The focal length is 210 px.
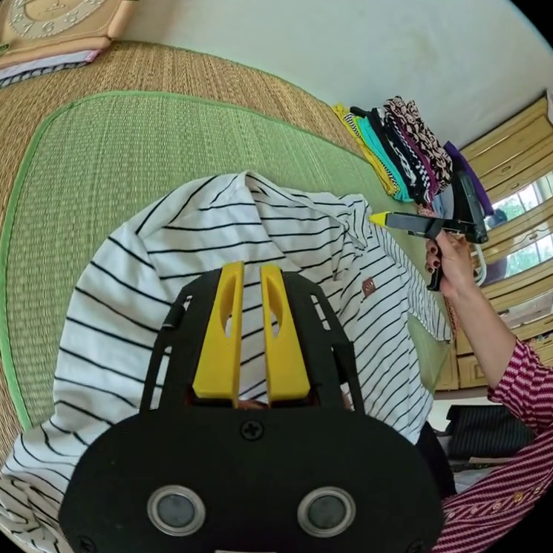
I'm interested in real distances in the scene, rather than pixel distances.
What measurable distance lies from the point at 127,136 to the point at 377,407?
0.516 metres

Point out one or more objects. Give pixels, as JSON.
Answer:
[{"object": "green woven mat", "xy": [79, 155]}]

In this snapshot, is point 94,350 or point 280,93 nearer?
point 94,350

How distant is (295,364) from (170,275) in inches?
5.50

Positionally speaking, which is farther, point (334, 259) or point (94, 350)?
point (334, 259)

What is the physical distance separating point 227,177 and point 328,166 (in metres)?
0.282

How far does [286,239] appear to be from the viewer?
26.4 cm

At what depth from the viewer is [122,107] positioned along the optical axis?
17.5 cm

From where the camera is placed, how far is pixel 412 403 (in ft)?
1.080

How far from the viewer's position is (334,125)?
21.56 inches

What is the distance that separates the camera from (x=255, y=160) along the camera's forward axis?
0.286m

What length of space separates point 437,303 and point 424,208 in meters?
0.466

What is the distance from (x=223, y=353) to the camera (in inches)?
2.81

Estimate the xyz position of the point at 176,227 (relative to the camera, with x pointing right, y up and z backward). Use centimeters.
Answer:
(-9.6, 4.7, -18.2)

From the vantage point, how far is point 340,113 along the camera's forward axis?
60.3cm

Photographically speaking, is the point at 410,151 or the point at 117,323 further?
the point at 410,151

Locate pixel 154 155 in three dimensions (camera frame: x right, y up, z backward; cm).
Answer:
(-14.1, 14.3, -19.2)

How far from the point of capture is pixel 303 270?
0.267 m
